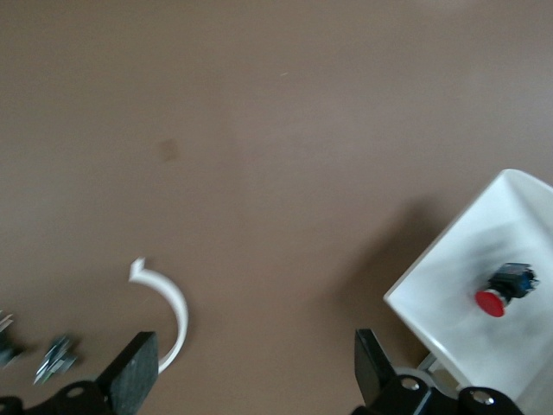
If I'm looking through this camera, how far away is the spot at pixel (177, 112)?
~49.4 centimetres
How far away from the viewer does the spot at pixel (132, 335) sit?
~49.4 centimetres
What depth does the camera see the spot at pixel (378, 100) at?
~56.0 centimetres
